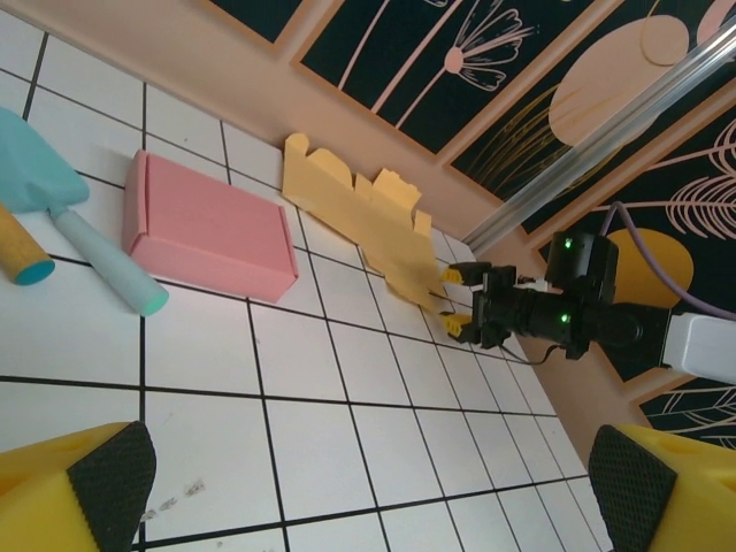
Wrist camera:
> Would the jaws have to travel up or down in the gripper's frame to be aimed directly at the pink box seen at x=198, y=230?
It's down in the gripper's frame.
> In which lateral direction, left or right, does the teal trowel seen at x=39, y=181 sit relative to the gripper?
I'm going with left.
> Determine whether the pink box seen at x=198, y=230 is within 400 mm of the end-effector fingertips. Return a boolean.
true
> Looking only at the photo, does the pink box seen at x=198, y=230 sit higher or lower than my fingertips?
In the photo, the pink box seen at x=198, y=230 appears higher than the fingertips.
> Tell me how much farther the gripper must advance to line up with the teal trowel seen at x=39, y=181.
Around 0.27 m forward.
